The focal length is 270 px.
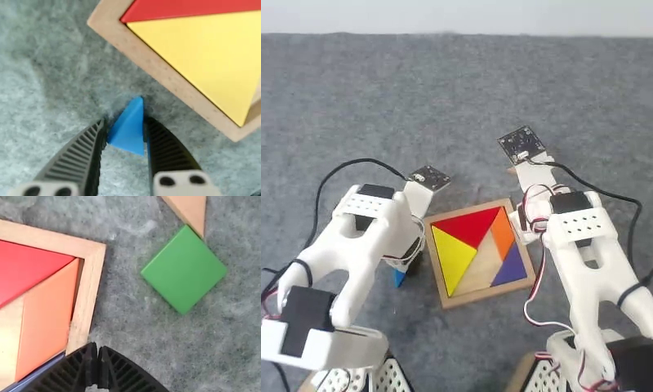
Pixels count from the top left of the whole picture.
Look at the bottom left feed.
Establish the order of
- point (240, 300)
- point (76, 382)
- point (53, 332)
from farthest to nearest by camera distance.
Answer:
point (240, 300) > point (53, 332) > point (76, 382)

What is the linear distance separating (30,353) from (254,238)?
14.3 centimetres

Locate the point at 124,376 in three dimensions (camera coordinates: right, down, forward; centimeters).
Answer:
(-0.2, 3.3, 10.6)

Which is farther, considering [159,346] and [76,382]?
[159,346]

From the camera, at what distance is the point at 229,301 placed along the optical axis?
0.166m

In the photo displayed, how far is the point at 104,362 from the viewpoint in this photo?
11.6cm

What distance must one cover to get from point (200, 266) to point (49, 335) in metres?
0.091

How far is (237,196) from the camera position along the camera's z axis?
16.0cm

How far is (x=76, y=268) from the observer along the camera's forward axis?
0.469ft

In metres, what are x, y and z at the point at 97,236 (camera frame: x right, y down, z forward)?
(-0.018, -0.032, 0.152)

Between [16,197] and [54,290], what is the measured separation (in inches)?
2.13

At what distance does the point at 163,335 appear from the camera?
16.3 centimetres

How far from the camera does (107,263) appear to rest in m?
0.154

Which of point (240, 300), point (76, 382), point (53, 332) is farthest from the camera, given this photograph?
point (240, 300)

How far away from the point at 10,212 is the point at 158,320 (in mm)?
102

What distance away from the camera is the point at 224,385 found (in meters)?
0.171

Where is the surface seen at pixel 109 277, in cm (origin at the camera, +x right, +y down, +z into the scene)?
(-1.2, -1.0, 15.5)

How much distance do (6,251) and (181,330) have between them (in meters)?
0.108

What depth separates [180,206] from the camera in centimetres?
14.8

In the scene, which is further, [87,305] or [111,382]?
[87,305]

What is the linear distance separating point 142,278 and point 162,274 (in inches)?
0.49

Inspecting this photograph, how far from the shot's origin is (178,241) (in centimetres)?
15.0

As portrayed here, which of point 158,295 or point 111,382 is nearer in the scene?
point 111,382
